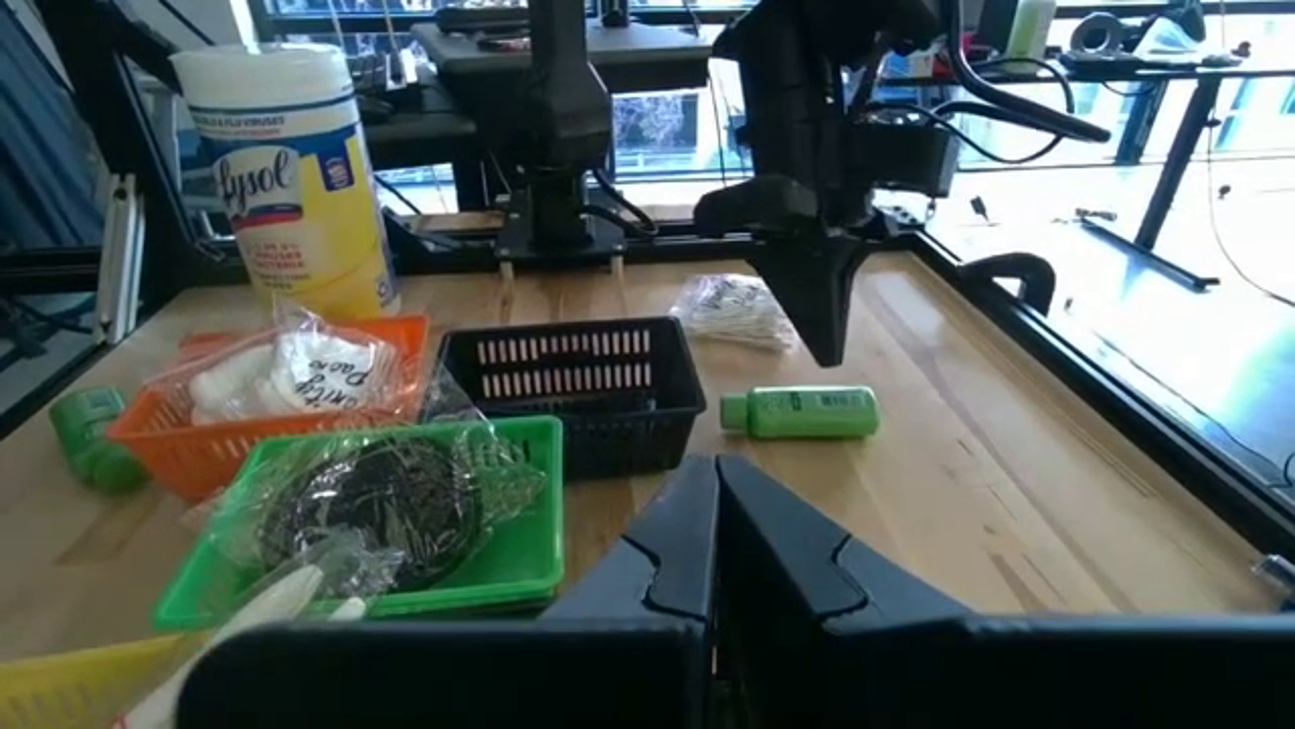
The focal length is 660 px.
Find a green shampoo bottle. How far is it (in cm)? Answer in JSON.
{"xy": [775, 412], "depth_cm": 40.7}
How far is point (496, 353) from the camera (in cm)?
43.7
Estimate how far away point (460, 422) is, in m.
0.332
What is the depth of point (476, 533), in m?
0.322
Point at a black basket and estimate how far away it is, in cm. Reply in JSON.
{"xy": [599, 373], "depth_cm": 45.1}
